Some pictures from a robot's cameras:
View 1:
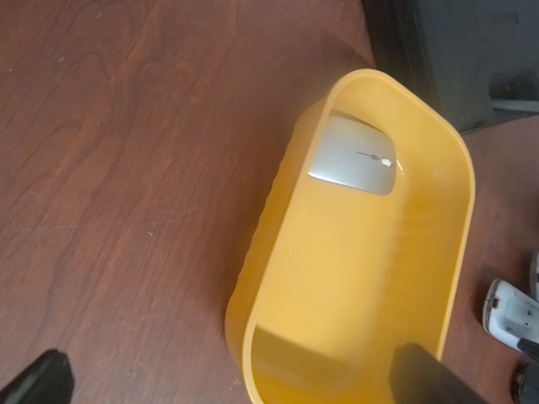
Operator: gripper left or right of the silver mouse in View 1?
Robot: left
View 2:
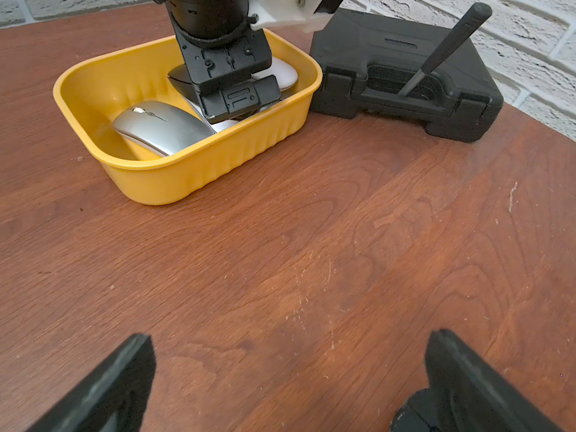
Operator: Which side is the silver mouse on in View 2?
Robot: left
